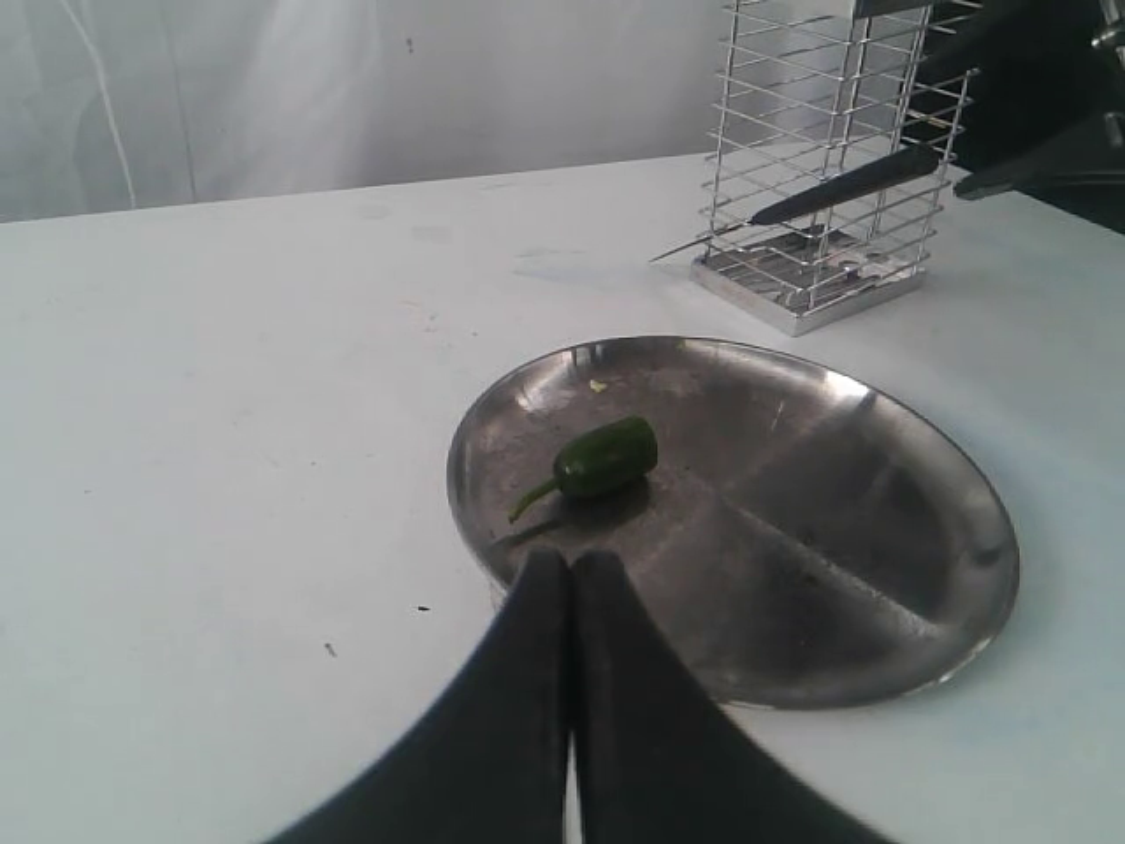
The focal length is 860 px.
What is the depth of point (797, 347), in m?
0.55
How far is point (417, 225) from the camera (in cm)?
69.0
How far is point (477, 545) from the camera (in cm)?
35.5
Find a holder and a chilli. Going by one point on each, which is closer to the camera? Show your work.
Holder: pixel (809, 264), depth ~ 61.4 cm
Chilli: pixel (605, 456), depth ~ 39.3 cm
Compare the depths: 39.3 < 61.4
Closer: chilli
